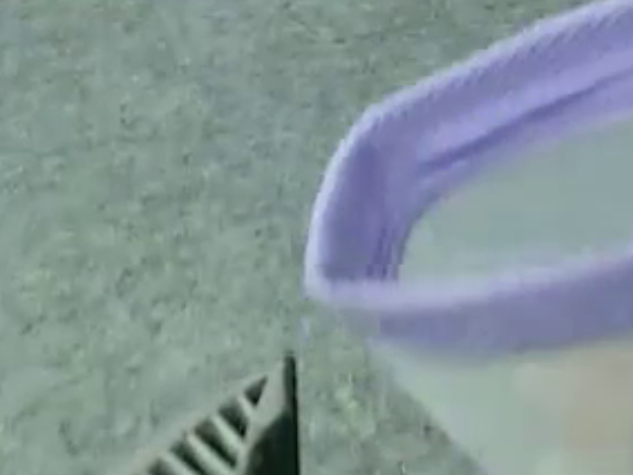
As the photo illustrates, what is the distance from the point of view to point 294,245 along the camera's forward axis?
1.270 ft

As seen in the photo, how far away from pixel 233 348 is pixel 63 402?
62 mm

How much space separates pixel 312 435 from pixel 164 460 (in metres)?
0.236

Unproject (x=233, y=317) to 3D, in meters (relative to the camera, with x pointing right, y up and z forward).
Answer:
(-0.030, -0.029, 0.371)

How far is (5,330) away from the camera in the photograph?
15.28 inches

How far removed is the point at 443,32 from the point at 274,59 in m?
0.078

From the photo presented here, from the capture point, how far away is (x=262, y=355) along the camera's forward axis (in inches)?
14.07

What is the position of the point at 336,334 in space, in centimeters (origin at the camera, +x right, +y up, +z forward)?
(0.7, -3.4, 35.8)

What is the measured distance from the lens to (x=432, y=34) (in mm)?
449

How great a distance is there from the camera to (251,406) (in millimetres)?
115

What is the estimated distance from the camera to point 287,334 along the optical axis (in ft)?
1.185

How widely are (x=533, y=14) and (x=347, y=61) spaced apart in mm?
85

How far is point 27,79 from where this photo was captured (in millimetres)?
482

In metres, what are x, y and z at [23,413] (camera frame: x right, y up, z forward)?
(-0.103, -0.062, 0.363)

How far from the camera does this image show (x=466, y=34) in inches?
17.49

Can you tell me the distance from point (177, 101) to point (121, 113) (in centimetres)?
2.6

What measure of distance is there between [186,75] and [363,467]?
8.53 inches

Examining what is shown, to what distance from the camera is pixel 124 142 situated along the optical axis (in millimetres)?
443
